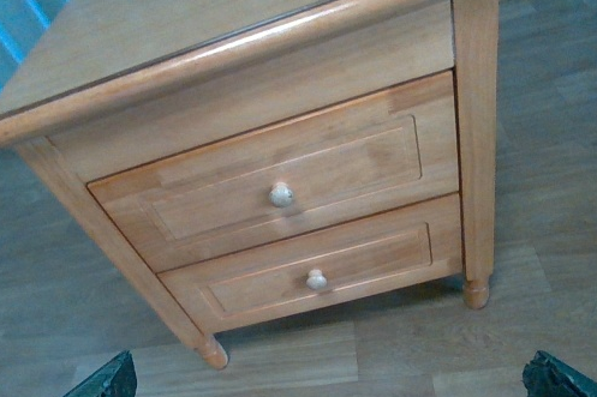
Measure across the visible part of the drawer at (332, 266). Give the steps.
Real size ≈ 36.4 cm
Edges: (184, 306), (459, 232)
Apparent size = √((459 - 184)² + (306 - 232)²) = 285 px
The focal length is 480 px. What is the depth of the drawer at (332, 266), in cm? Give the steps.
Distance = focal length × real size / apparent size = 480 × 36.4 / 285 = 61.3 cm
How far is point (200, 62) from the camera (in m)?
0.391
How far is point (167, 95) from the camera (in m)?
0.421
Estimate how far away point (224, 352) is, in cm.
76.6
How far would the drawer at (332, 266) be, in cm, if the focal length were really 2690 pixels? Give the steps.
Distance = focal length × real size / apparent size = 2690 × 36.4 / 285 = 343.6 cm
